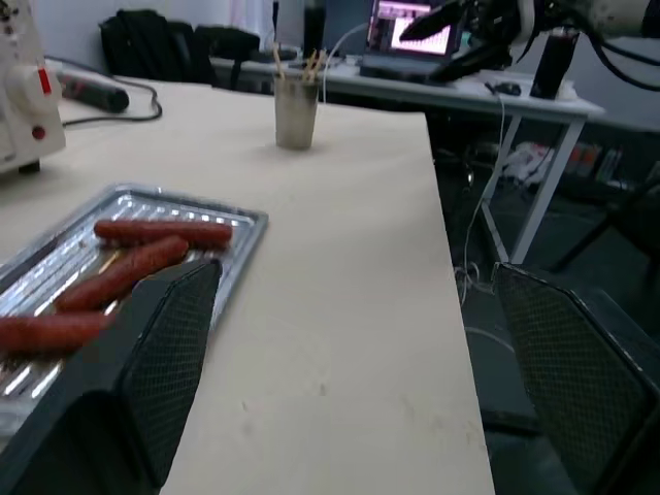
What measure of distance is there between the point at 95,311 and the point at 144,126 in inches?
15.38

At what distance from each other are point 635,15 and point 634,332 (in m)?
0.385

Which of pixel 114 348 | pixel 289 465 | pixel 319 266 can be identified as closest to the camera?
pixel 114 348

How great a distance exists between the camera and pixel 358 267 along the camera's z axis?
0.307m

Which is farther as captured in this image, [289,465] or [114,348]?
[289,465]

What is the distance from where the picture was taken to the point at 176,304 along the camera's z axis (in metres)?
0.074

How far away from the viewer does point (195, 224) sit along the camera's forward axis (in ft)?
0.986

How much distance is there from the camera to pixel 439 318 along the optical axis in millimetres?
268

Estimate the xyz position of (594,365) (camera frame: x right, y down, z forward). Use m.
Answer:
(0.044, 0.019, 0.066)

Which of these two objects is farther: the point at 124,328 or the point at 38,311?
the point at 38,311

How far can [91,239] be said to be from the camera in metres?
0.290

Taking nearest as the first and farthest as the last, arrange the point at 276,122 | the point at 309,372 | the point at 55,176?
the point at 309,372
the point at 55,176
the point at 276,122

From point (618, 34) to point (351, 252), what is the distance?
0.291 meters

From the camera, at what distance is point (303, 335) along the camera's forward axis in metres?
0.238

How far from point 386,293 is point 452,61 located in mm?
238

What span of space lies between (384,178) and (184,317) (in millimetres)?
414

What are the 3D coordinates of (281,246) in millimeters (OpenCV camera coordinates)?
(-36, -1, 317)

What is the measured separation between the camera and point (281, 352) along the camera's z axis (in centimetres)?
22.5

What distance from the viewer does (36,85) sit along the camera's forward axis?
0.337 meters

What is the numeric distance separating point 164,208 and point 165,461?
298mm

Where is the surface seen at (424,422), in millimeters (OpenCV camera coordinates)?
(47, 85, 198)

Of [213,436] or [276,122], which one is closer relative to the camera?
[213,436]

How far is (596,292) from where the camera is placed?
0.248ft
